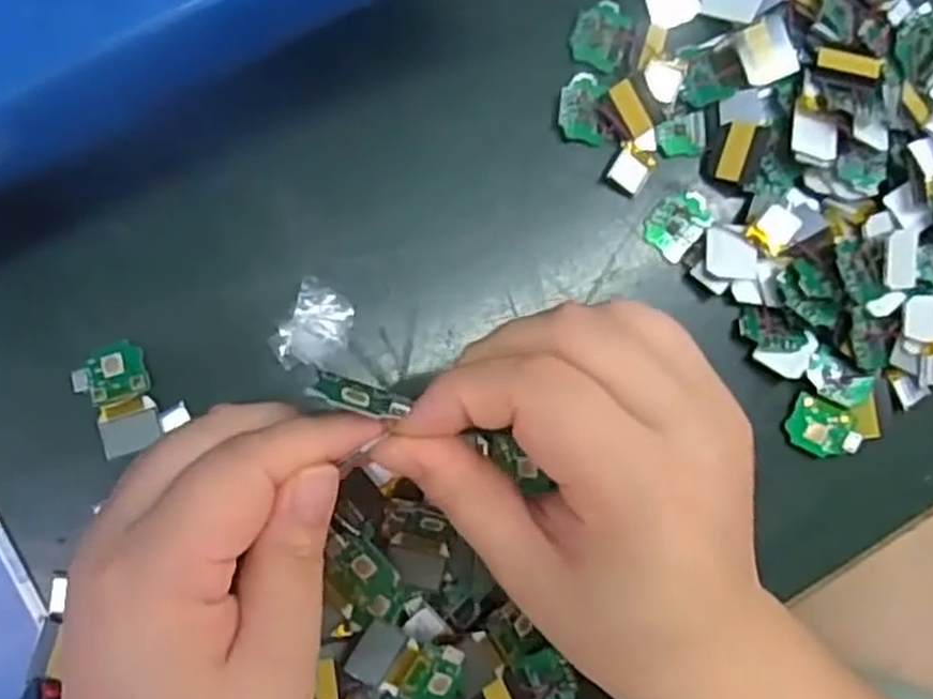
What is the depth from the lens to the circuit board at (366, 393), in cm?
21.8
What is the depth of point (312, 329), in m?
0.301
